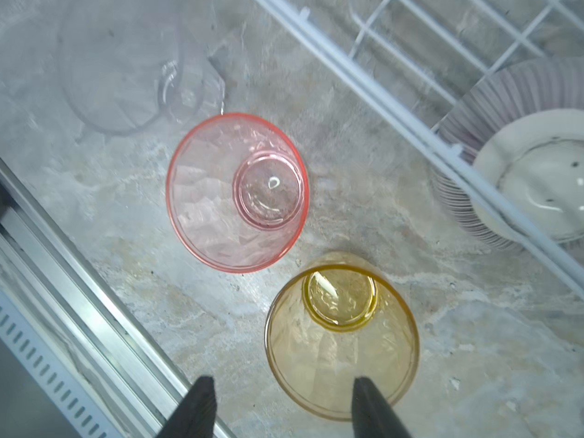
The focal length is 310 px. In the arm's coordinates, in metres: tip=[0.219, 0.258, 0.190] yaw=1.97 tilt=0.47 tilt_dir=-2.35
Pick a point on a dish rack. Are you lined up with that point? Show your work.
Dish rack: pixel (416, 15)
Where the gripper would land: (318, 272)
Offset right in the picture ≈ 0.073 m
Offset up in the picture ≈ 0.184 m
Picture right, in the arm's axes = (cos(yaw), sin(yaw)) = (cos(1.97), sin(1.97)) = (-0.389, 0.921)
Picture up, in the arm's axes = (-sin(yaw), cos(yaw)) = (-0.921, -0.389)
Move = offset right × picture right + offset up × picture up = 0.073 × (-0.389, 0.921) + 0.184 × (-0.921, -0.389) = (-0.198, -0.004) m
Goal = tip + move = (0.219, 0.258) + (-0.198, -0.004) = (0.021, 0.254) m
Length of the move = √((-0.198)² + (-0.004)²) = 0.198 m
Lined up (within 0.02 m)? 0.198 ≥ 0.02, so no
